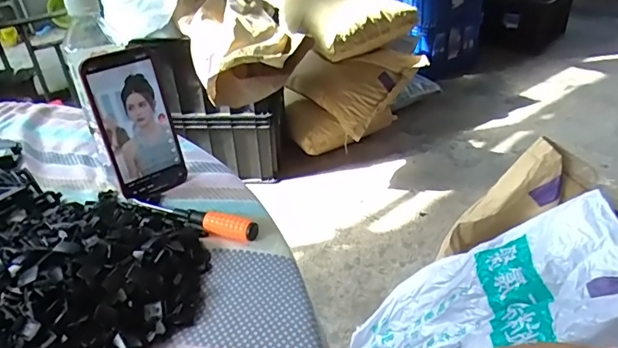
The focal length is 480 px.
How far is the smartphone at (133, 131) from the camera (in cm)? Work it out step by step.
Edges: (112, 51), (157, 194)
Physical span parallel to the image plane ≈ 16.1 cm
Span in the image = √((157 − 112)² + (194 − 51)²) = 150 px
Depth = focal length × physical span / span in the image = 480 × 16.1 / 150 = 51.5 cm
